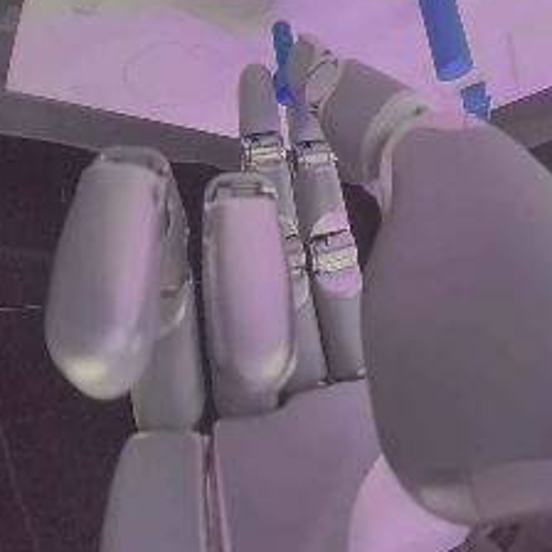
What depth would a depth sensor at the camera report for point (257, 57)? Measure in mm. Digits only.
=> 173
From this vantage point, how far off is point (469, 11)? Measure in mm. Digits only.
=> 137
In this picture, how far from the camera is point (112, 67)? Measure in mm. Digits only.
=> 167
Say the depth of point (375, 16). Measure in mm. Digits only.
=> 144
